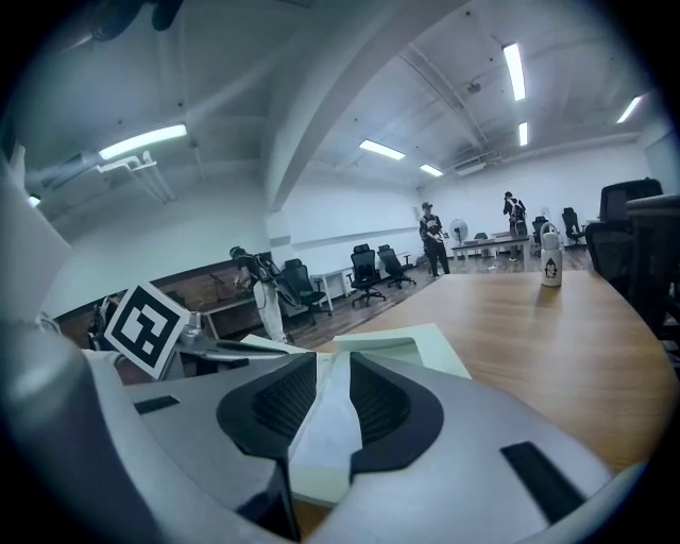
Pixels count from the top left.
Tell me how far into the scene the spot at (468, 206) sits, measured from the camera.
4.1 meters
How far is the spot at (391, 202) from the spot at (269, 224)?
3.7 meters
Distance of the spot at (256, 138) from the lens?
2.0 meters
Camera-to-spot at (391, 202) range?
4.5 meters
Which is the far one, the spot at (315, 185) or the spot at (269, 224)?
The spot at (315, 185)
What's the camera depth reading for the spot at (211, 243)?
2.3 meters
